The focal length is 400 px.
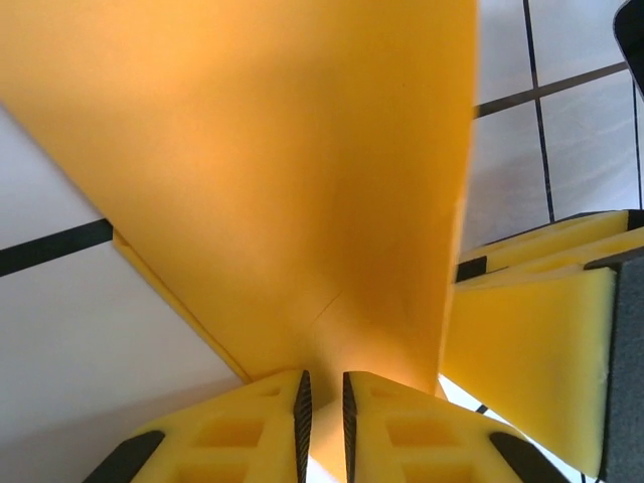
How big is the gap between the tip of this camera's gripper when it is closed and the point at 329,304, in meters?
0.020

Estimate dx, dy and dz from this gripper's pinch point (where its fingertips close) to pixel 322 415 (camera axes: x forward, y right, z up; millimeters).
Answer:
(5, -1, -8)

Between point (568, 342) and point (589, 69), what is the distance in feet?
0.533

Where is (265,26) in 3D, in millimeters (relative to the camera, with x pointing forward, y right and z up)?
(82, -11, 45)

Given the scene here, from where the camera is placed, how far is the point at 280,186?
87mm

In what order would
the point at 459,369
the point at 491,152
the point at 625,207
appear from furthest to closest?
the point at 625,207, the point at 491,152, the point at 459,369

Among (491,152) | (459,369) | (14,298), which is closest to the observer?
(14,298)

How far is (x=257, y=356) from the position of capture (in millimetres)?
88

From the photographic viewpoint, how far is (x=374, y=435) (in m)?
0.063

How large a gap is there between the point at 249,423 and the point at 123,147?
5.4 cm

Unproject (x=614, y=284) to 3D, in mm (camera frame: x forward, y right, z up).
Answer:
(63, 47, -6)

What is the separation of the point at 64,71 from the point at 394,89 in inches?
2.96

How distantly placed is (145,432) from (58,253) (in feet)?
0.108

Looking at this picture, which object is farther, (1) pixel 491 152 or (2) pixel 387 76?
(1) pixel 491 152

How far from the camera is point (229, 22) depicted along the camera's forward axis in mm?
78

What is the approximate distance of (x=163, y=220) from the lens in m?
0.075

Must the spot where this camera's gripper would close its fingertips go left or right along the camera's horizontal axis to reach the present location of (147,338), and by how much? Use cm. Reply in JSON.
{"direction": "left", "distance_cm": 3.4}

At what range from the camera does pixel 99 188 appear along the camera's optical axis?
69 mm

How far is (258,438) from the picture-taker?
0.067 meters

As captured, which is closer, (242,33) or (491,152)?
(242,33)

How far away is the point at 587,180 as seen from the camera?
7.07 inches

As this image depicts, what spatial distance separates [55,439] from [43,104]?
2.21 inches

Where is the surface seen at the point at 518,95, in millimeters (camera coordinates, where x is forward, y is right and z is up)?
(143, 72, 54)

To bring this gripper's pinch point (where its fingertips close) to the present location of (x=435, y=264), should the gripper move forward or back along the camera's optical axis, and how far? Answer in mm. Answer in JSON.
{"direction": "forward", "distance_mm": 25}

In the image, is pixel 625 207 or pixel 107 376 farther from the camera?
pixel 625 207

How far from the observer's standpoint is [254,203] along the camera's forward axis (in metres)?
0.084
